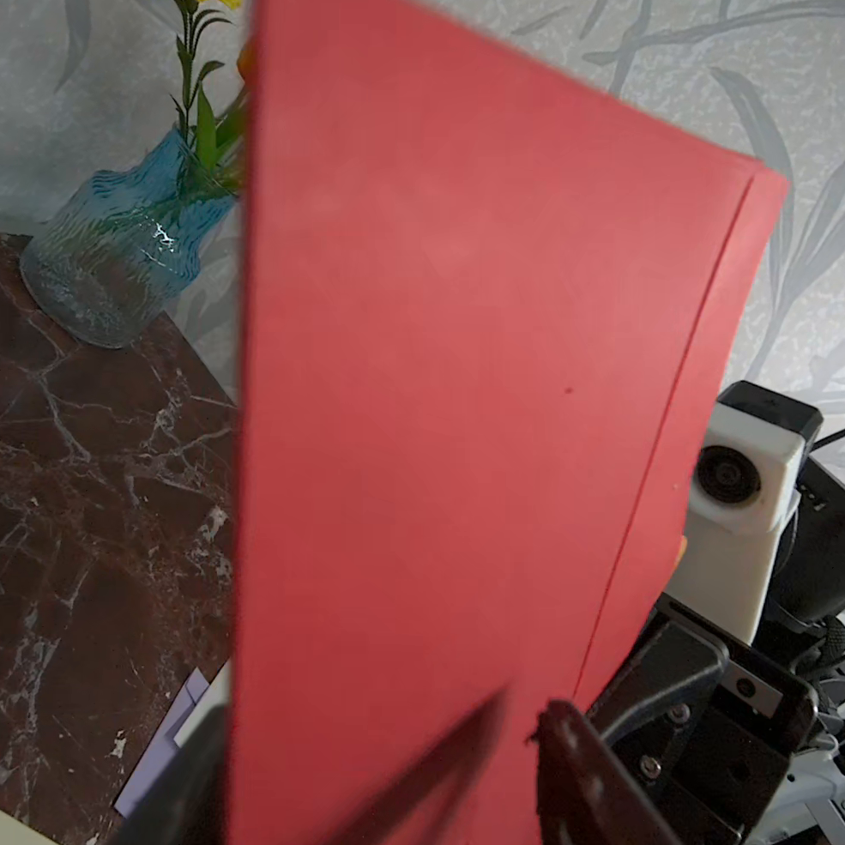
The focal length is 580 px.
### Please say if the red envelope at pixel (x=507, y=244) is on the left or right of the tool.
right

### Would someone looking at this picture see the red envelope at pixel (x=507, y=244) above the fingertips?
yes

